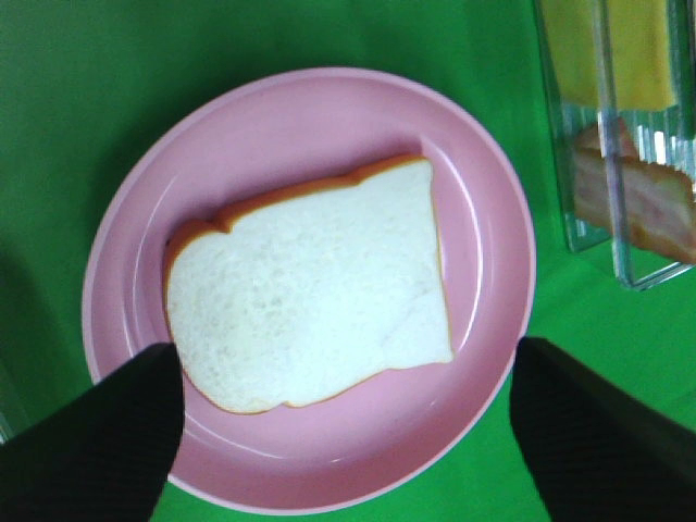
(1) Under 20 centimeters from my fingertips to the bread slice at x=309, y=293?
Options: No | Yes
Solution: Yes
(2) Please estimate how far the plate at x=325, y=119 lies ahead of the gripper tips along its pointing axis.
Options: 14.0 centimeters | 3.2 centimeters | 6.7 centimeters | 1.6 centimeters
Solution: 14.0 centimeters
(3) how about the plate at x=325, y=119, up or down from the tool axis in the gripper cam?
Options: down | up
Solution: up
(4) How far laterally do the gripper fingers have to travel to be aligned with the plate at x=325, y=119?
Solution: 0.7 centimeters to the left
